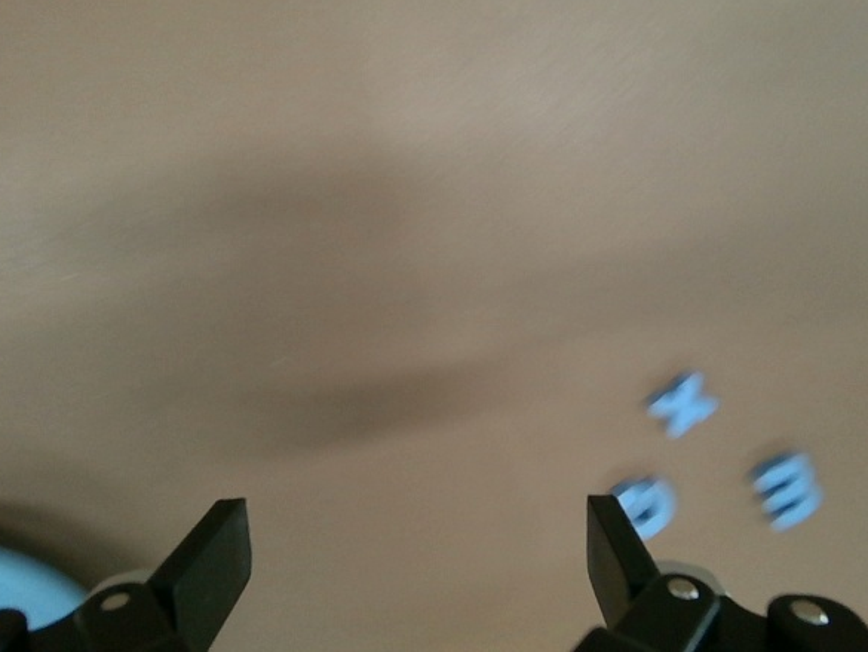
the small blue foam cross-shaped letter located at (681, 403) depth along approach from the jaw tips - 12.0 centimeters
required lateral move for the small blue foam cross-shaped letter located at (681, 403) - Right
